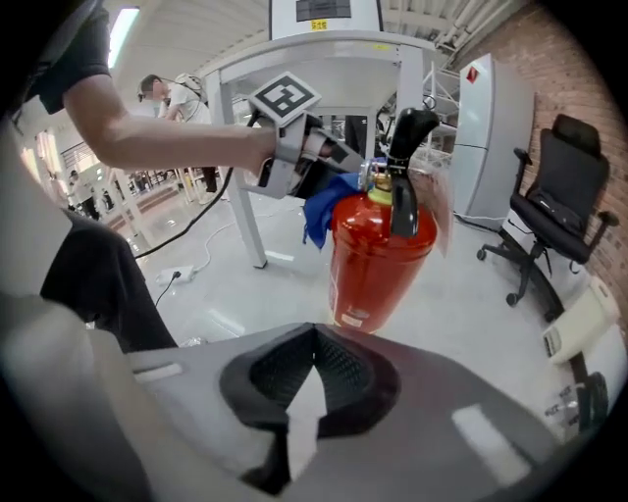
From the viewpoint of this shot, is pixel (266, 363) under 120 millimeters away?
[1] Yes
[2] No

[1]

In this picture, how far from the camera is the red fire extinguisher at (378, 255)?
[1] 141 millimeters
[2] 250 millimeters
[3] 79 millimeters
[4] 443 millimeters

[1]

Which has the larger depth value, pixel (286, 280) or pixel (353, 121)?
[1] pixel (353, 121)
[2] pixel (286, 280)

[1]

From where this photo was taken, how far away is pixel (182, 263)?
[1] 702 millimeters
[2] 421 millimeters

[1]

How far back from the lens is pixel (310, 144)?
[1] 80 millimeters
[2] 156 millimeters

[2]

